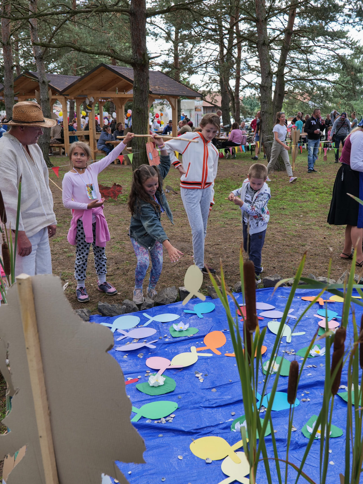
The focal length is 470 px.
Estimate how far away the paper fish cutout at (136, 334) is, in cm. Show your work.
Opposite edges: (118, 331), (155, 329)
Actual size ≈ 27.1 cm
Apparent size = sqrt((155 - 118)^2 + (331 - 329)^2) = 37 px
Distance from the camera = focal length * actual size / apparent size = 470 * 27.1 / 37 = 344.2 cm
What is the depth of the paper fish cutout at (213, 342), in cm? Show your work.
Opposite edges: (196, 350), (224, 335)
Actual size ≈ 22.6 cm
Apparent size = sqrt((224 - 196)^2 + (350 - 335)^2) = 32 px
Distance from the camera = focal length * actual size / apparent size = 470 * 22.6 / 32 = 331.9 cm
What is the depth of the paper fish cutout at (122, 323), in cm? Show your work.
Opposite edges: (104, 325), (138, 317)
Actual size ≈ 27.2 cm
Apparent size = sqrt((138 - 104)^2 + (325 - 317)^2) = 35 px
Distance from the camera = focal length * actual size / apparent size = 470 * 27.2 / 35 = 365.3 cm
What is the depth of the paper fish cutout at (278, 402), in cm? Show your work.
Opposite edges: (261, 403), (299, 399)
Actual size ≈ 21.3 cm
Apparent size = sqrt((299 - 261)^2 + (403 - 399)^2) = 38 px
Distance from the camera = focal length * actual size / apparent size = 470 * 21.3 / 38 = 263.4 cm
